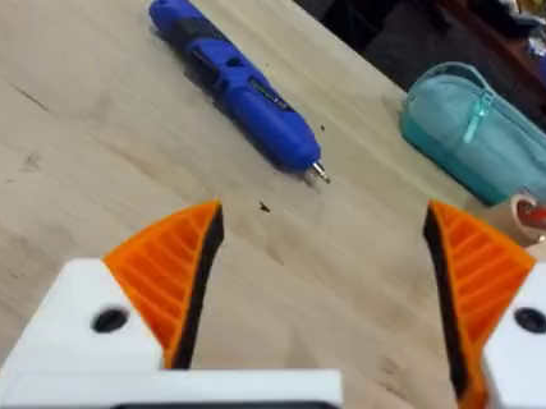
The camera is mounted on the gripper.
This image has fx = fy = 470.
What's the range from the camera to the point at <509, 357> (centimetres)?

10.6 centimetres

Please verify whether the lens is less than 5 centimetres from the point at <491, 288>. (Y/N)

N

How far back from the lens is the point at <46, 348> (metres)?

0.116 metres

